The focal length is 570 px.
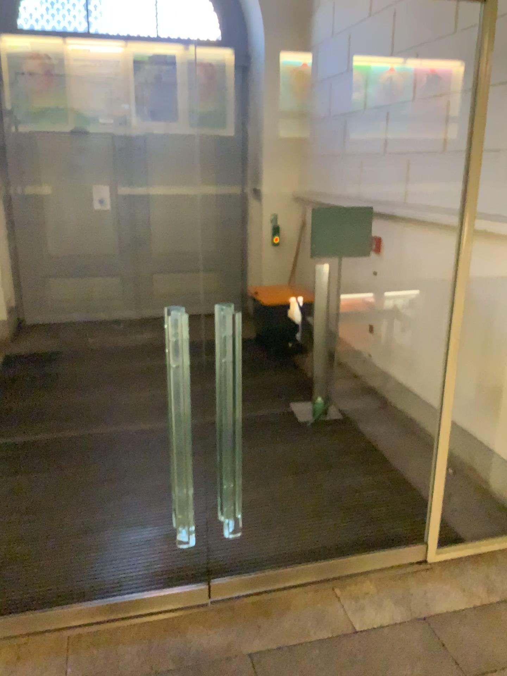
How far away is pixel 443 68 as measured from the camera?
4.10m

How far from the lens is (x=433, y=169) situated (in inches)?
168

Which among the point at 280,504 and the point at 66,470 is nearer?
the point at 280,504

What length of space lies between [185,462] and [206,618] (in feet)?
2.64

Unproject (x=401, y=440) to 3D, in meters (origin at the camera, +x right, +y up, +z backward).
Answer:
(1.19, -0.88, -4.54)

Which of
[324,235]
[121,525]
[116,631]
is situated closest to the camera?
[116,631]

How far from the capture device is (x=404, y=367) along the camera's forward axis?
4852 mm

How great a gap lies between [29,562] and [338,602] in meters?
1.70

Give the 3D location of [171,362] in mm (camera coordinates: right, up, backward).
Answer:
(-373, -144, -2615)

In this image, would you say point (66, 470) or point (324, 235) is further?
point (324, 235)

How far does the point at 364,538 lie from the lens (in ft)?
11.1

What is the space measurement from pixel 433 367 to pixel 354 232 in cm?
124

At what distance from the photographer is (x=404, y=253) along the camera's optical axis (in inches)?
188

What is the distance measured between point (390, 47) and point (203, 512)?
13.3 ft

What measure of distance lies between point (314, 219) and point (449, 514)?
2.48 m

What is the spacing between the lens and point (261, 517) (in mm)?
3578

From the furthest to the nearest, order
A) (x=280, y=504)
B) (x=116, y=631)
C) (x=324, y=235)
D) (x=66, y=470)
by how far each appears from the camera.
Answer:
(x=324, y=235)
(x=66, y=470)
(x=280, y=504)
(x=116, y=631)

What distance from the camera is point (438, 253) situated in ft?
14.0

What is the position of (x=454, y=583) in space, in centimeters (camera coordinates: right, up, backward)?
(107, -135, -302)

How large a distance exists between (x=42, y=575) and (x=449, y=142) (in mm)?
3826

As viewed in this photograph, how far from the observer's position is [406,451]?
14.3 feet

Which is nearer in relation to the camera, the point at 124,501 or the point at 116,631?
the point at 116,631

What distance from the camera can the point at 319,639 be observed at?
2.68m
